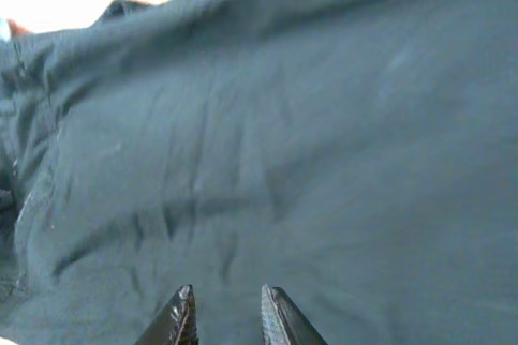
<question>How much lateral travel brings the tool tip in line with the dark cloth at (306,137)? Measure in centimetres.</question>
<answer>right by 3.5 cm</answer>
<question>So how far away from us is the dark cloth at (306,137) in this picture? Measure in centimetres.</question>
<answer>around 18.0 cm</answer>
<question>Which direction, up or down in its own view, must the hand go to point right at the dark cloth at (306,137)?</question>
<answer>up</answer>
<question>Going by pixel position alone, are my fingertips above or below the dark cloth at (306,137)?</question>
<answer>below</answer>
